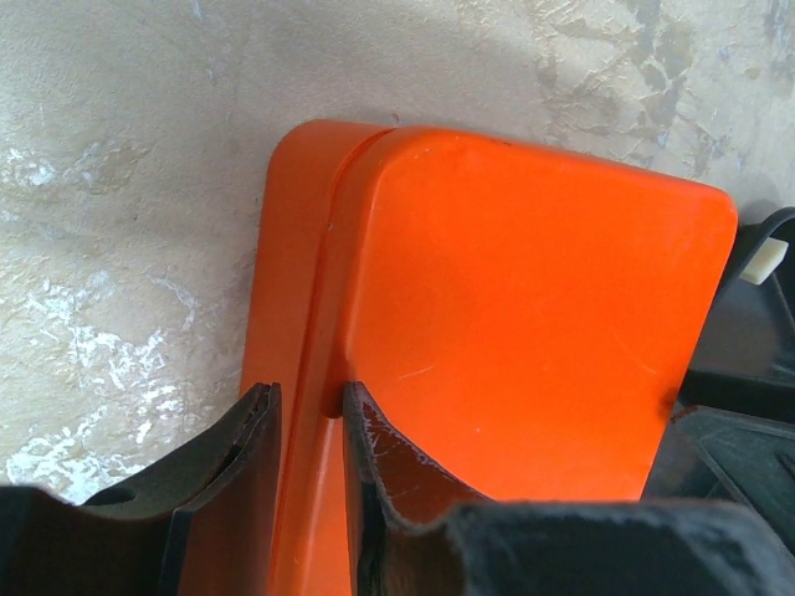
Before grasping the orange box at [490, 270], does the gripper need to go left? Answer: No
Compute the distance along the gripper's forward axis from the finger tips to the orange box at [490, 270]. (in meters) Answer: 0.037m along the approach axis.
